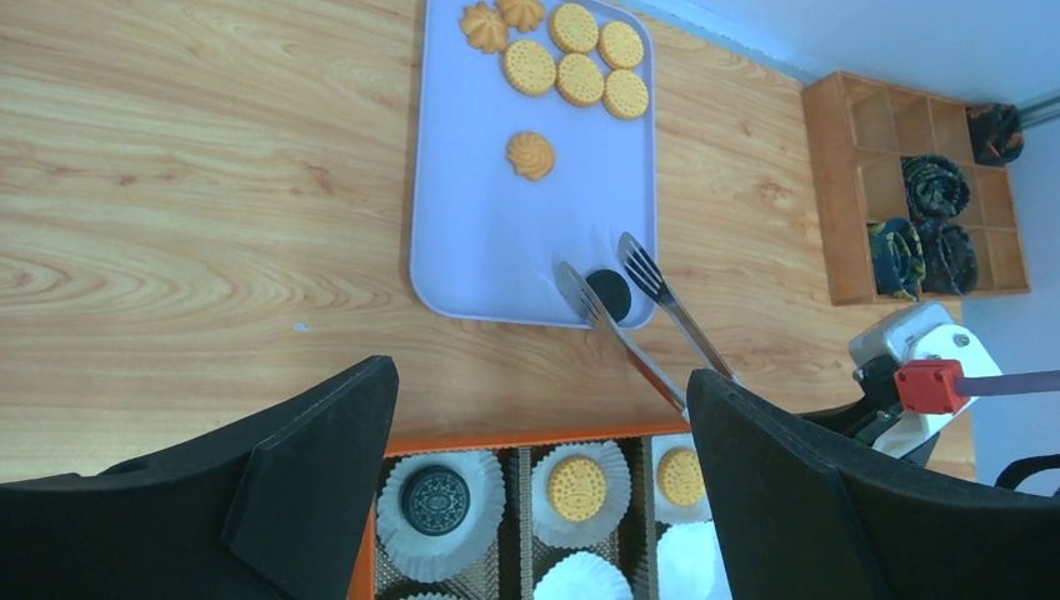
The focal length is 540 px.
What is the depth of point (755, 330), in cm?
54.9
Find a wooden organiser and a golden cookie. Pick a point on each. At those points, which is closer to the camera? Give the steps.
Wooden organiser: pixel (878, 121), depth ≈ 64.1 cm
Golden cookie: pixel (575, 478), depth ≈ 41.9 cm
Comparison: 41.9 < 64.1
Closer to the camera: golden cookie
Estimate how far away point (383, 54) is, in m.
0.413
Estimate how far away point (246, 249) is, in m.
0.354
